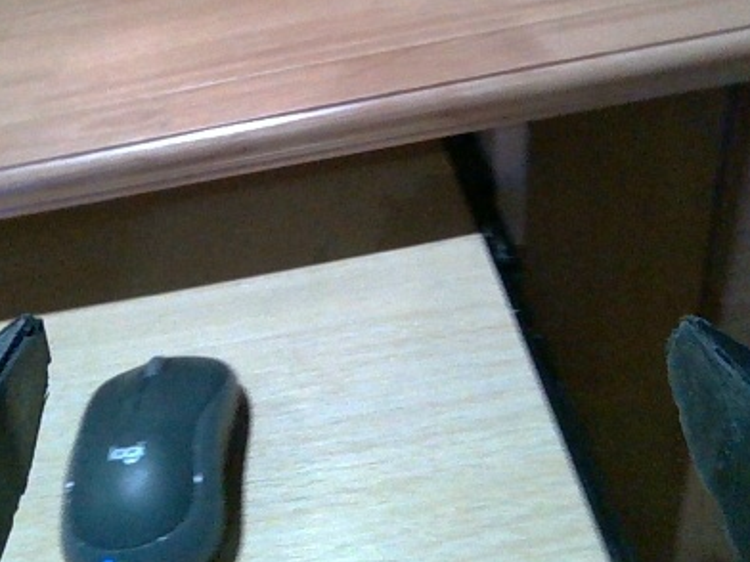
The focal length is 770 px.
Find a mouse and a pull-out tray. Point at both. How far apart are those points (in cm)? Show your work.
Mouse: at (152, 478), depth ≈ 23.3 cm
Pull-out tray: at (377, 518), depth ≈ 24.2 cm
Difference in the image plane ≈ 7.2 cm
Depth difference = 24.2 - 23.3 = 0.9 cm
Total distance = sqrt(difference in the image plane^2 + depth difference^2) = sqrt(7.2^2 + 0.9^2) = 7.3 cm
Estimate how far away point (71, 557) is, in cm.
23.0
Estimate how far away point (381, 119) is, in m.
0.30
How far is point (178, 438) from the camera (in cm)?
24.5
